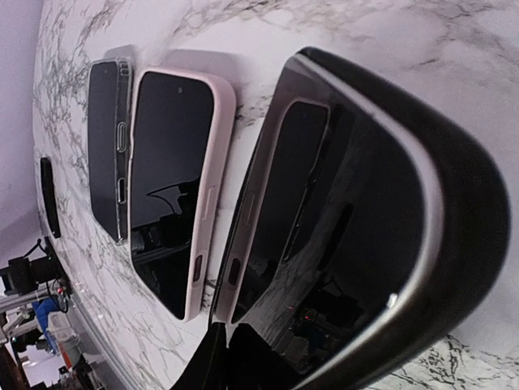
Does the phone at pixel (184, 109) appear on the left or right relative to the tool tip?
left
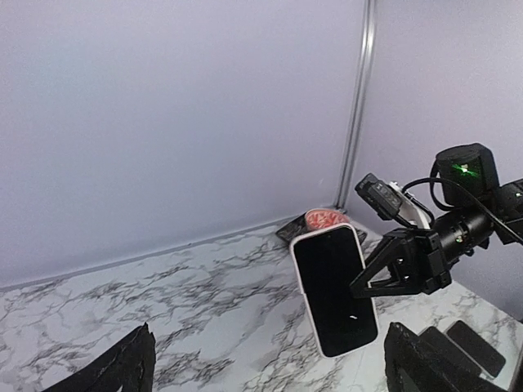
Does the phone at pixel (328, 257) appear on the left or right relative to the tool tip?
right
